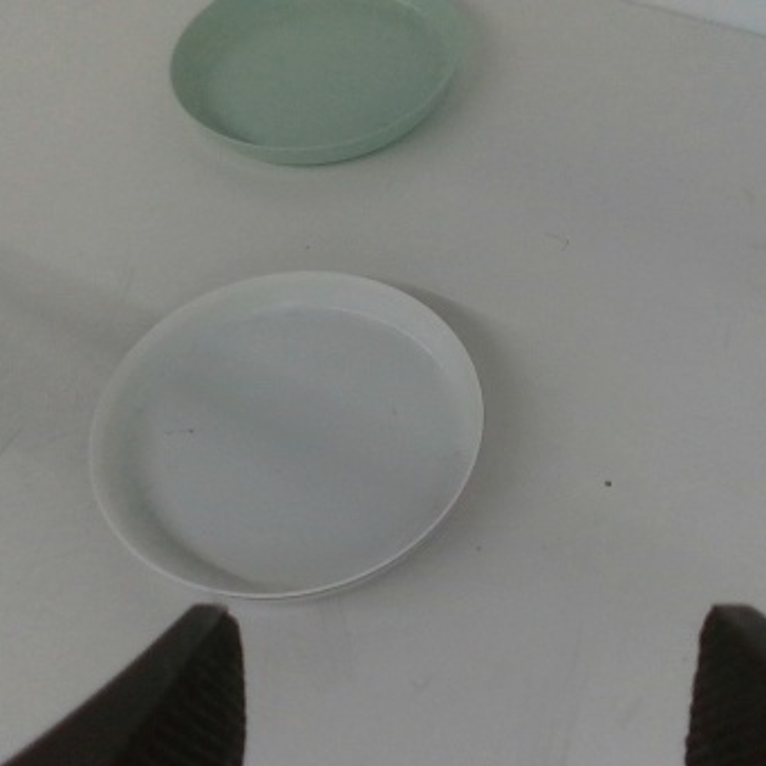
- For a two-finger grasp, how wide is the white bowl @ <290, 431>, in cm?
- It measures about 18.6 centimetres.
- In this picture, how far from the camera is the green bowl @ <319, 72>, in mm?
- Its depth is about 645 millimetres.
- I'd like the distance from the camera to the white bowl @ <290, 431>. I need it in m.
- 0.492 metres or so.
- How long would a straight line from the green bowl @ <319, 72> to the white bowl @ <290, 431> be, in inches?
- That's roughly 10.7 inches.
